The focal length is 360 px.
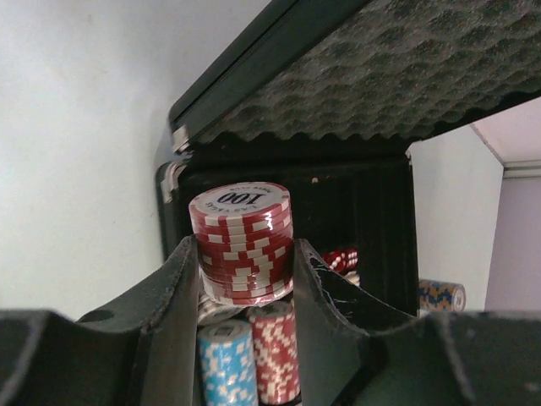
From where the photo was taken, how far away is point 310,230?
1.151 feet

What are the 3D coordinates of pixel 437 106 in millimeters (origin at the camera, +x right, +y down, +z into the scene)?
(137, -79, 303)

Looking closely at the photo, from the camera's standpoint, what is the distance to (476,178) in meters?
0.628

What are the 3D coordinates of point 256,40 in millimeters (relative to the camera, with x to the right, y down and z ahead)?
(-6, -69, 154)

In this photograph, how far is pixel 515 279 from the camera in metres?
0.697

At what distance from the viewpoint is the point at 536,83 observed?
293mm

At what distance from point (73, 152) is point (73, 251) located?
0.062 meters

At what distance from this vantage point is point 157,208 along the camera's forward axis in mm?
257

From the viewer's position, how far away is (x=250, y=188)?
0.483 feet

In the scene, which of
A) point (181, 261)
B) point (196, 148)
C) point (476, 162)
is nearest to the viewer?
point (181, 261)

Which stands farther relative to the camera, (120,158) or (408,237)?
(408,237)

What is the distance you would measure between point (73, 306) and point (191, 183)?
107 millimetres

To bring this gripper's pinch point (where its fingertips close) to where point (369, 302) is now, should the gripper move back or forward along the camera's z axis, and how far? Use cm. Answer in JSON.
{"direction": "back", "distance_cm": 6.6}

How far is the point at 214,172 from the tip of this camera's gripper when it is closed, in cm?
10.7

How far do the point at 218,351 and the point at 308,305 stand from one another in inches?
6.55

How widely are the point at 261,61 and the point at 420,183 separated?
0.409m

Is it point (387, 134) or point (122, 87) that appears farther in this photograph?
point (387, 134)

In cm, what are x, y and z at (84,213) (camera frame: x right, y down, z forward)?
(-11.9, 0.7, 22.6)

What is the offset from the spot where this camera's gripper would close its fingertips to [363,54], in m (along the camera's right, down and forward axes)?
(0.054, -0.091, 0.030)

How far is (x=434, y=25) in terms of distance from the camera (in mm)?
167

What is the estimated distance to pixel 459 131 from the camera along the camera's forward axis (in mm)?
580

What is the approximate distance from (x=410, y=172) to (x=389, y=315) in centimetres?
37.8

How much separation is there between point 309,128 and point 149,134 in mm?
117

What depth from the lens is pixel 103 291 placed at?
0.234 m

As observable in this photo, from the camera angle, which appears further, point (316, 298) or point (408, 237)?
point (408, 237)

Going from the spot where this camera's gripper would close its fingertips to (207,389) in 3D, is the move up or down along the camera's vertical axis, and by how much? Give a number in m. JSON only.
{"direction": "down", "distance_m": 0.111}

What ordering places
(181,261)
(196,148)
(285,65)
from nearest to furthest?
(181,261), (285,65), (196,148)
